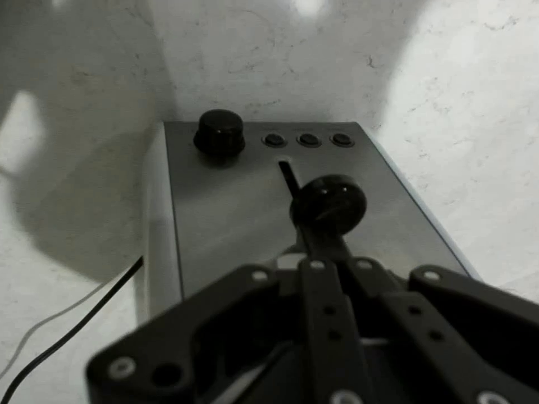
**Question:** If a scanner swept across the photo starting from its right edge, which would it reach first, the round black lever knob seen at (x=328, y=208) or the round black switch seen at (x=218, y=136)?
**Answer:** The round black lever knob.

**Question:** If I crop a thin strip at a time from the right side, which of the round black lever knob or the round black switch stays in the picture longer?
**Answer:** The round black switch.

